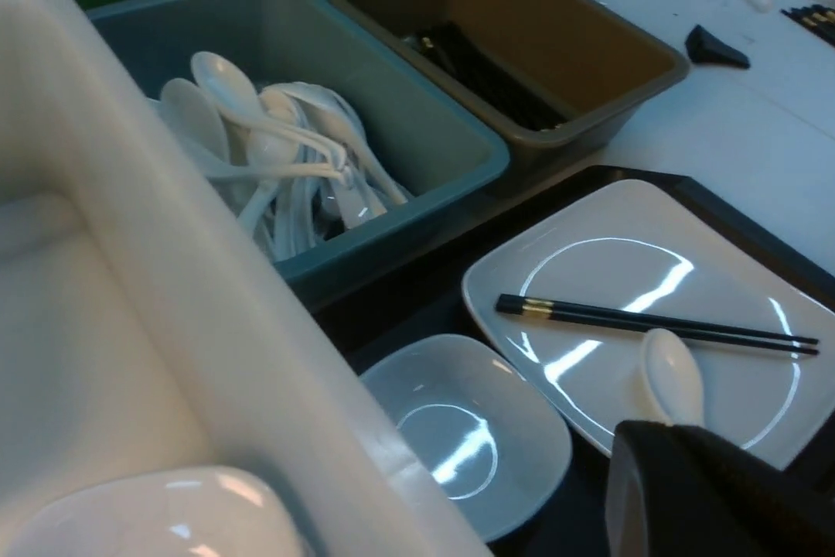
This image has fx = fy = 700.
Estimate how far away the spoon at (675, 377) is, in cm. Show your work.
Actual size ≈ 4.0 cm
Edges: (646, 388), (699, 370)
Apparent size = sqrt((699 - 646)^2 + (388 - 370)^2) = 56 px
Distance from the camera = focal length * actual size / apparent size = 700 * 4.0 / 56 = 50.0 cm
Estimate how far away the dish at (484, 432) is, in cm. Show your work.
Actual size ≈ 12.5 cm
Edges: (416, 342), (542, 505)
Apparent size = sqrt((542 - 416)^2 + (505 - 342)^2) = 206 px
Distance from the camera = focal length * actual size / apparent size = 700 * 12.5 / 206 = 42.5 cm
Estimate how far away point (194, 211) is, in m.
0.340
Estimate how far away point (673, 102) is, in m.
0.774
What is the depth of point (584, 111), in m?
0.710
